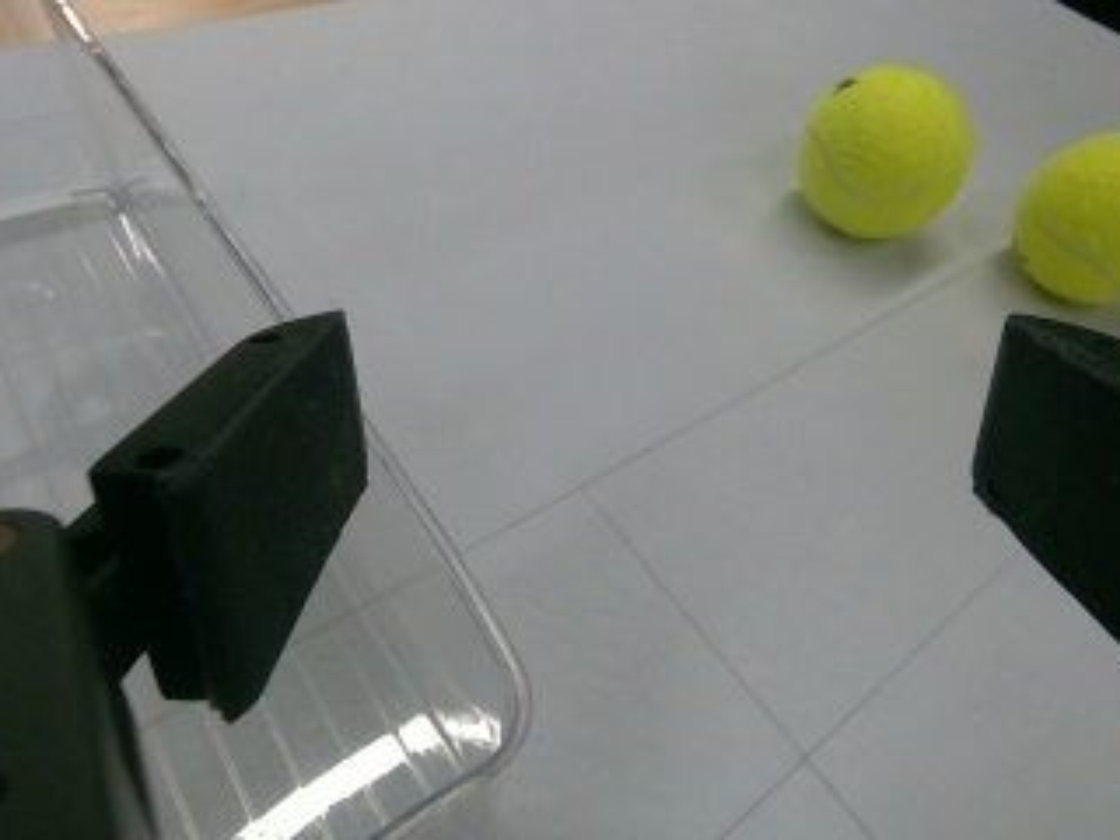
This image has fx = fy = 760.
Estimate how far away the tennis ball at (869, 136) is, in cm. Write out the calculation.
Real size ≈ 6.2 cm
Edges: (828, 95), (942, 209)
Size in pixels = √((942 - 828)² + (209 - 95)²) = 161 px
Distance from the camera = focal length · real size / size in pixels = 760 · 6.2 / 161 = 29.3 cm
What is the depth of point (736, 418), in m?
0.245
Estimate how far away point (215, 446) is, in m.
0.068
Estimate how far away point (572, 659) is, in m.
0.186
